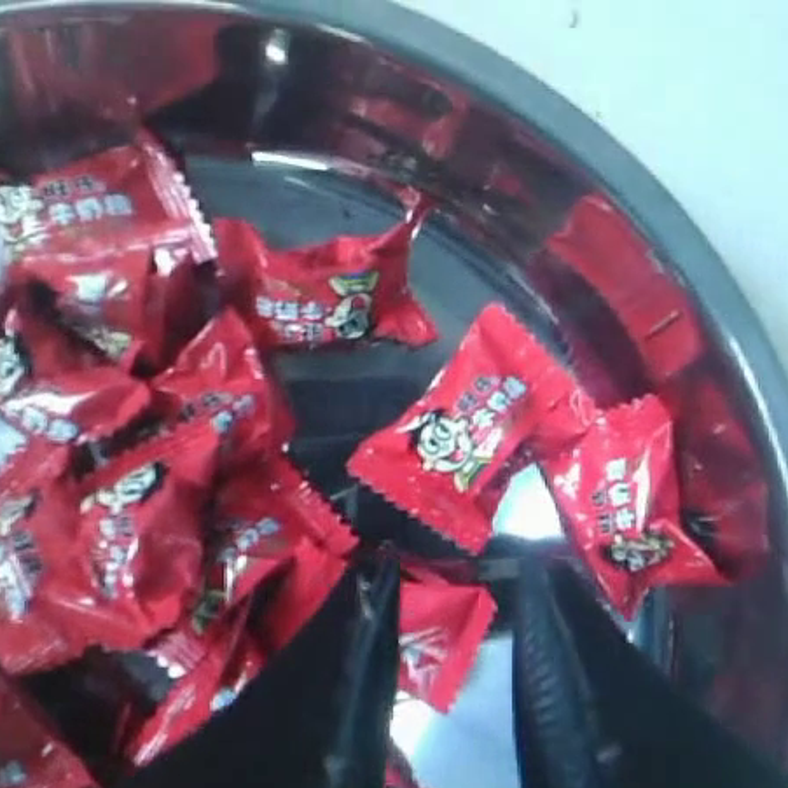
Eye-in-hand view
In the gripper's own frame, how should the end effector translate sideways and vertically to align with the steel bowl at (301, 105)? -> Aligning the claw with the steel bowl at (301, 105) in the end effector's frame takes 3.1 cm to the left and 6.4 cm up.
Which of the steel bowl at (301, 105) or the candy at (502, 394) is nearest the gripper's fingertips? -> Of the steel bowl at (301, 105) and the candy at (502, 394), the one closer to the gripper's fingertips is the candy.
